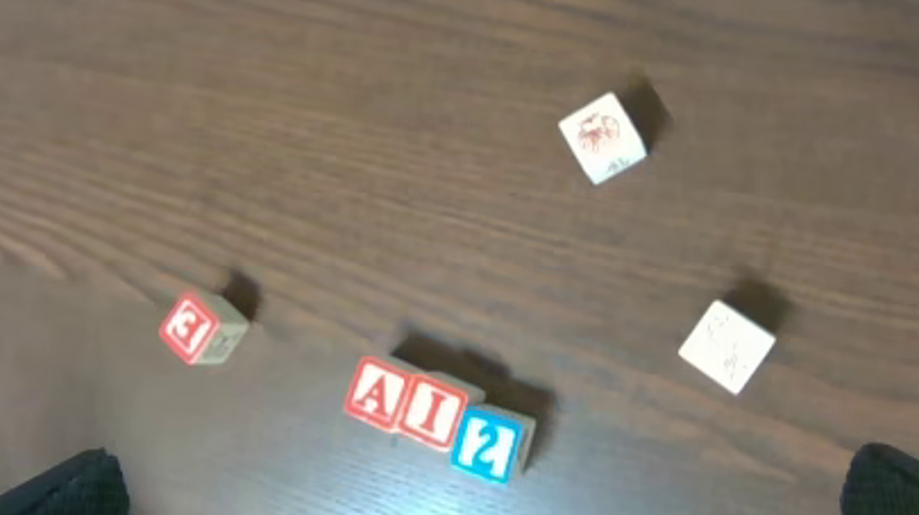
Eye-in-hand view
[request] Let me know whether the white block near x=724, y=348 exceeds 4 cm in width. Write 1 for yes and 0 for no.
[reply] 0
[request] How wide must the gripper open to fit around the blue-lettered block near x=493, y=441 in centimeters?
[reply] About 3.2 cm, judging by the image.
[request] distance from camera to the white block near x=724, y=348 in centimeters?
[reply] About 32.0 cm from the camera.
